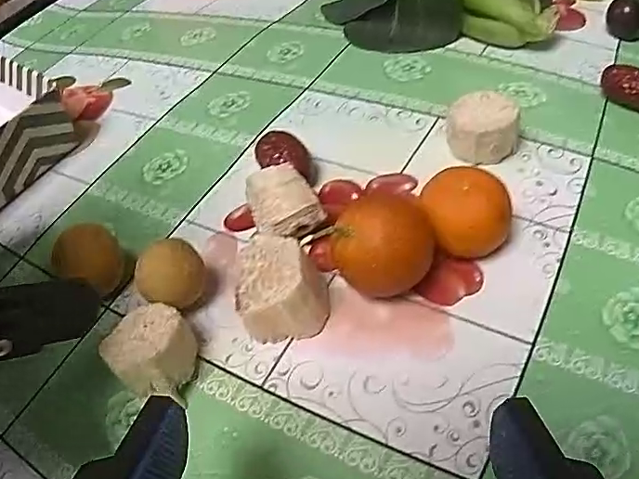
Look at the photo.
How far should the beige cut chunk at (283, 291) move left/right, up/down and forward/back, in the camera's frame, to reach where the white chunk at (485, 119) is? Use m.

0.071 meters right, 0.061 meters up, 0.043 meters forward

Which way across the photo must the yellow round fruit at (170, 269) be dragged so that it reaches the white chunk at (485, 119)? Answer right or left.

Right

With the white chunk at (485, 119) as the reference, is the yellow round fruit at (170, 269) down or up on screen?

Down

Robot gripper fingers open to 0.037 meters: is the yellow round fruit at (170, 269) too wide to fit between them?

No

Is the gripper opening of 0.04 meters wide enough to fit around the beige cut chunk at (283, 291)?

Yes

